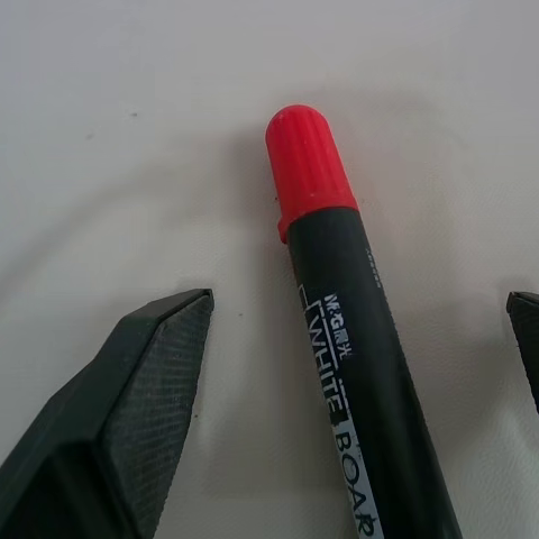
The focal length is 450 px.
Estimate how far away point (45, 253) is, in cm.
10.5
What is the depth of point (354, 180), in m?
0.12
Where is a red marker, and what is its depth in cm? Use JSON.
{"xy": [393, 474], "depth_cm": 7.7}
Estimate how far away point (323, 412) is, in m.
0.10
